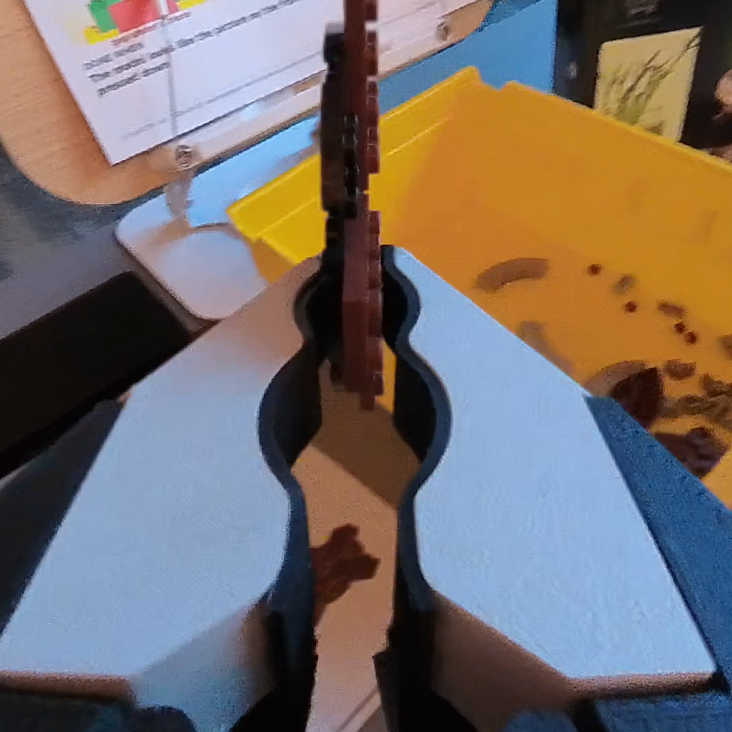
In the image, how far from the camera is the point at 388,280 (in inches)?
4.85

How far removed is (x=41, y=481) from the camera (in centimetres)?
8.5

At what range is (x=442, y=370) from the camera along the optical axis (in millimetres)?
101

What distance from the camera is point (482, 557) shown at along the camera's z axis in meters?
0.076

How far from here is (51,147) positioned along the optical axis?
0.378 m

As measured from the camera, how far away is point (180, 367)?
102mm

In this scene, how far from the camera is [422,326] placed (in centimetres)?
11.0

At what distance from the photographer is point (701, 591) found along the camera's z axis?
7.2 cm
